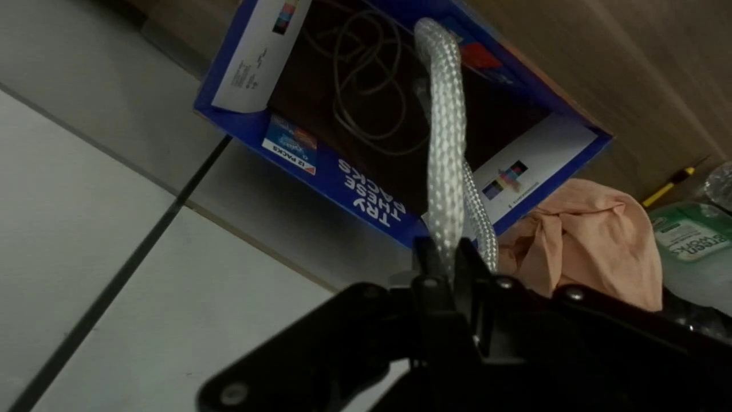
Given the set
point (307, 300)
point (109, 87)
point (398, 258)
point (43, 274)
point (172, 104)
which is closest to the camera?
point (43, 274)

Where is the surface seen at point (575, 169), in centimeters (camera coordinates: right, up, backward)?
(15.7, 2.7, -31.3)

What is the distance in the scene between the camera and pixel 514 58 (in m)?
0.28

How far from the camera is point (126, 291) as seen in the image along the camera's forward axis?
0.23 meters

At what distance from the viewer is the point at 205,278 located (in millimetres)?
272

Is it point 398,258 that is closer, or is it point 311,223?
point 311,223

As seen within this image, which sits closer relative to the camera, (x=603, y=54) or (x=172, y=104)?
(x=172, y=104)

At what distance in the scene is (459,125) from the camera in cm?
16.6

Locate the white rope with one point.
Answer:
(447, 131)

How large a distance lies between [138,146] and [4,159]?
0.308 ft

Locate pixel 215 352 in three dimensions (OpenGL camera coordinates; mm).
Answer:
(-84, -82, -235)

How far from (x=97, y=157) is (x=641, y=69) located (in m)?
0.58

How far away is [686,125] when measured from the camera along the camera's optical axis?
550mm

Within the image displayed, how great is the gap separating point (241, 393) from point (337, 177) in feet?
0.87

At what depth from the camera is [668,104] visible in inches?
21.07

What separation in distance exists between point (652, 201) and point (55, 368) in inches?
27.16

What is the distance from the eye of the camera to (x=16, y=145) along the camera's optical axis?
251mm

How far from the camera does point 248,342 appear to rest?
25.5cm

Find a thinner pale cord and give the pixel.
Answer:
(374, 138)
